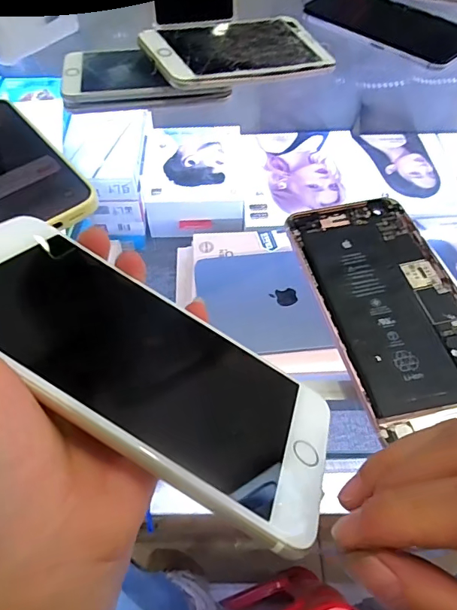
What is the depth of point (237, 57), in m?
0.350
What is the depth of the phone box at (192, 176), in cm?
64.8
